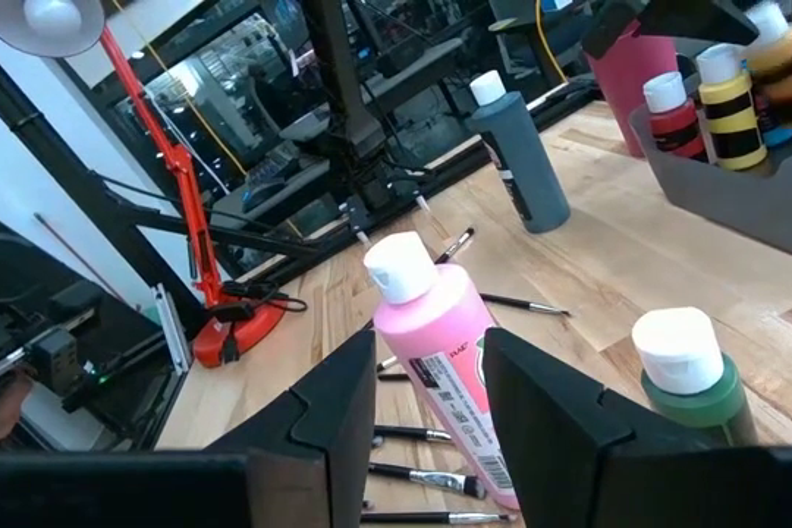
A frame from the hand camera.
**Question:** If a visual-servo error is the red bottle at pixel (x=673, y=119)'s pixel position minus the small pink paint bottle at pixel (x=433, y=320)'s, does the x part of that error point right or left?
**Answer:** Right

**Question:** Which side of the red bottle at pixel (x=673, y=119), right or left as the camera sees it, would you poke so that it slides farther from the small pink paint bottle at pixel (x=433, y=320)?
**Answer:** Left

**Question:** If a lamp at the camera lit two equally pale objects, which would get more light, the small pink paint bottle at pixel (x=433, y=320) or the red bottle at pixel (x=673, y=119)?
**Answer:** The small pink paint bottle

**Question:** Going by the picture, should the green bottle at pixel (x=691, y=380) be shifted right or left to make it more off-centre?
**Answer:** Right

